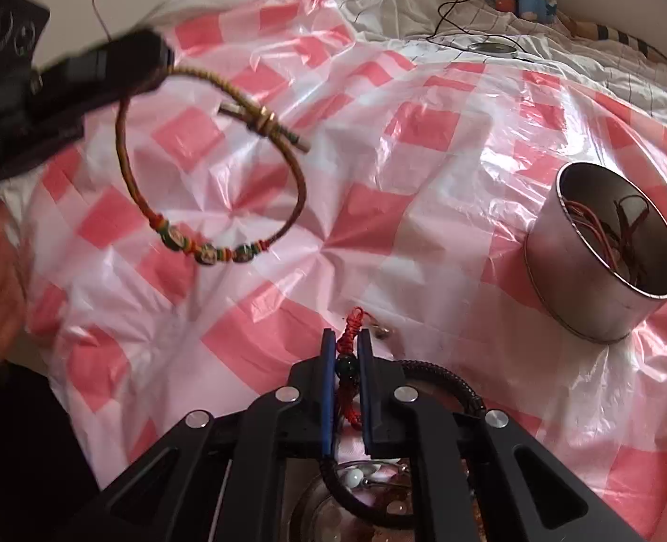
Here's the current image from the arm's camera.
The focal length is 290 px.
I need to know: is the spot at pixel [405, 355] nearer the camera than the spot at pixel [232, 421] is? (Y/N) N.
What depth would a depth sensor at the camera report for the spot at pixel [457, 408], in mm? Number only. 109
Say the depth of the spot at pixel [290, 23]. I need it in mm. Number only. 288
Roughly how far is the spot at pixel [457, 408] from the spot at pixel [405, 355] in the actual scene, in mm? Number only. 37
Is the gap between the camera and the spot at pixel [255, 335] smaller than 350 millimeters? (Y/N) Y.
How far apart, point to point, are the spot at pixel [232, 421] and the spot at pixel [290, 23], in mm? Number only. 441
Please report the distance between the lens and the spot at pixel [173, 453]. I need it in mm. Number only. 54
how far away is the spot at pixel [562, 96] from the camera in this shot
I need it in mm. Number only. 225
